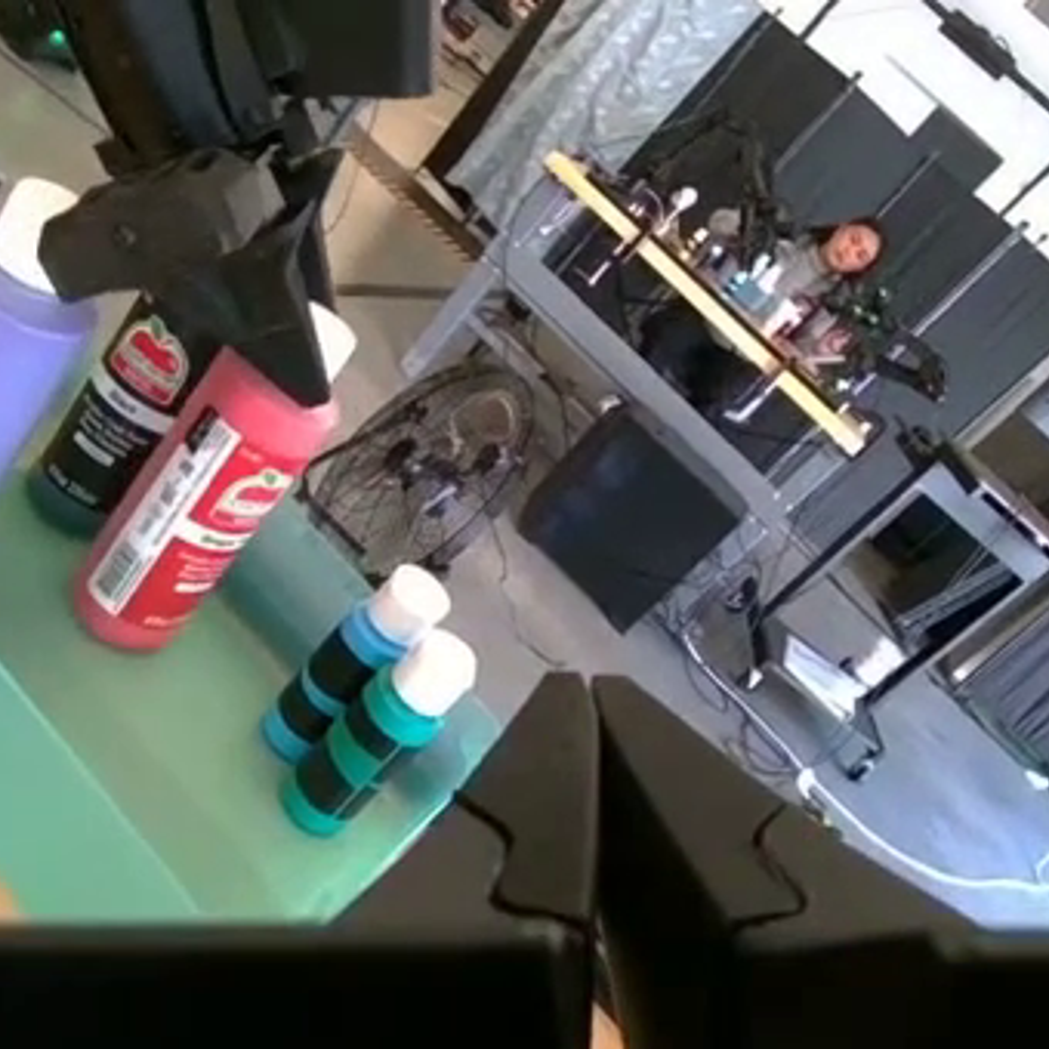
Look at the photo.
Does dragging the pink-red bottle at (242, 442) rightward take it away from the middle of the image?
no
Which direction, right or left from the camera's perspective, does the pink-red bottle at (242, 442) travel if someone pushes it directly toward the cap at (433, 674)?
right
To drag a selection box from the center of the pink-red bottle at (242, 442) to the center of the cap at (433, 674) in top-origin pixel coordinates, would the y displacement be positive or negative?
positive
